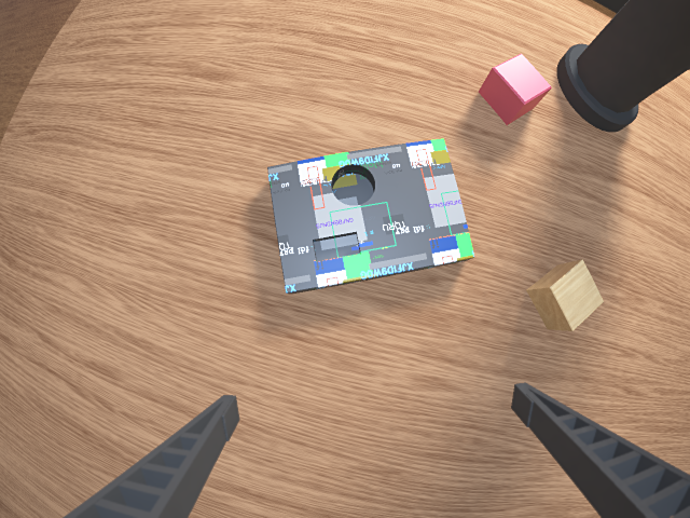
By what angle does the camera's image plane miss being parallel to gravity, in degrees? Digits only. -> 82
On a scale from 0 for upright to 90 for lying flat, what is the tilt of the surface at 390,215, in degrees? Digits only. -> 90
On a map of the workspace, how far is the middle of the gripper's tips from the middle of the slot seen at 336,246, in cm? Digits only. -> 7.5
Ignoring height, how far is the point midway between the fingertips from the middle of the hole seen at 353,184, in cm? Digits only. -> 11.4
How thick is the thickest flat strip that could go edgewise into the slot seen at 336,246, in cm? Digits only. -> 1.4
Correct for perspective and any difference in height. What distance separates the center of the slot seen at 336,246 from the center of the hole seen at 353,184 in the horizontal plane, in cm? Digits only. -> 4.2
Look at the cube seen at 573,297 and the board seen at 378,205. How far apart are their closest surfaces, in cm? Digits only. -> 5.1
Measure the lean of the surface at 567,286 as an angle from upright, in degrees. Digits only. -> 90
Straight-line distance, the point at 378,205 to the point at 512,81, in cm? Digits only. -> 13.8
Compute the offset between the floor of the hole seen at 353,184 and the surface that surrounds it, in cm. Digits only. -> 1.7
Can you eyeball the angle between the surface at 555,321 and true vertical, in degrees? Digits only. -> 0
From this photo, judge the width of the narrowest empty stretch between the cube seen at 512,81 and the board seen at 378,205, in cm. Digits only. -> 6.3
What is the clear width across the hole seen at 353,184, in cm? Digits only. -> 2.8
